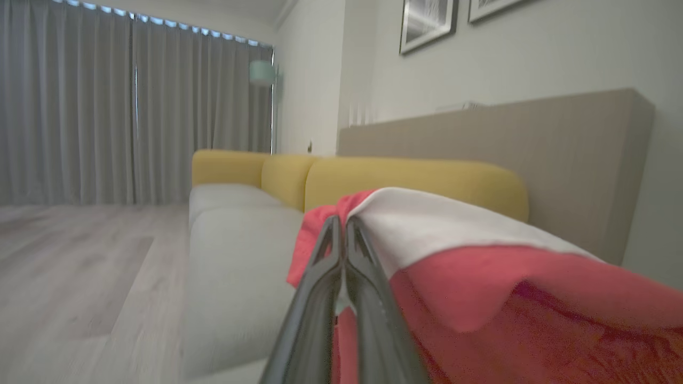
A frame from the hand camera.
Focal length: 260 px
1. Tell me the distance from the viewpoint to point x=275, y=226.
1.05 metres, roughly.
2. Tell me the distance from the viewpoint to point x=102, y=114.
2.61 metres, roughly.
3. Tell me the distance from the viewpoint to point x=100, y=78.
2.56 metres, roughly.
4. Tell me the distance from the viewpoint to point x=144, y=25.
2.66 metres, roughly.
5. Tell me the distance from the viewpoint to point x=261, y=78.
2.87 metres, roughly.
